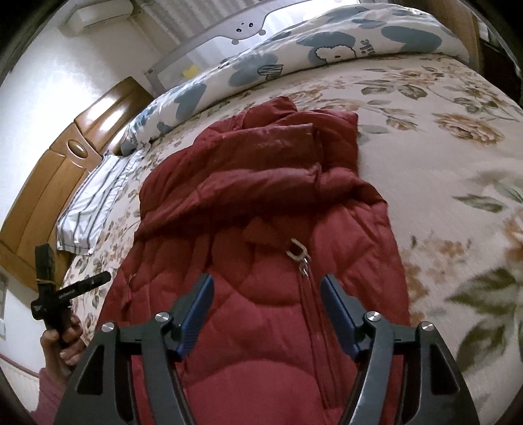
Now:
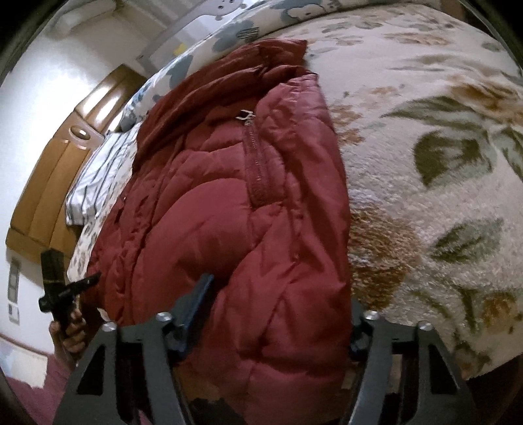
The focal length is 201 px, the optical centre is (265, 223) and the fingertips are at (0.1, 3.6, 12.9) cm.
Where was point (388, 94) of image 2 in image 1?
[455, 258]
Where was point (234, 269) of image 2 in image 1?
out of view
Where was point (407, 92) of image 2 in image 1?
[472, 257]
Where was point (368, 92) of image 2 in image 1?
[436, 247]
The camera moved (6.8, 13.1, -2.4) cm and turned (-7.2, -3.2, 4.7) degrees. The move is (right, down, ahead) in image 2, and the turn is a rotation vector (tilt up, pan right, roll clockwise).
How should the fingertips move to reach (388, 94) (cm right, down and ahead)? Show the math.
Match in image 1: (455, 258)
Lens distortion: too large to triangulate
Estimated depth ~ 14.1 cm
Right of the camera ~ 12.3 cm
Down from the camera ~ -12.9 cm
Offset = (right, down, depth) - fingertips = (12.3, -12.9, 14.1) - (0.1, 3.6, 12.9) = (12.2, -16.5, 1.2) cm
Would closing now pinch that exact spot? no
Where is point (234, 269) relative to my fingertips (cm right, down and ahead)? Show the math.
Match in image 1: out of view, so can't triangulate
Estimated depth ~ 11.2 cm
Right of the camera ~ -1.8 cm
Down from the camera ~ 2.7 cm
Offset = (right, down, depth) - fingertips = (-1.8, 2.7, 11.2) - (0.1, 3.6, 12.9) = (-1.9, -0.9, -1.7) cm
Would closing now pinch that exact spot? maybe
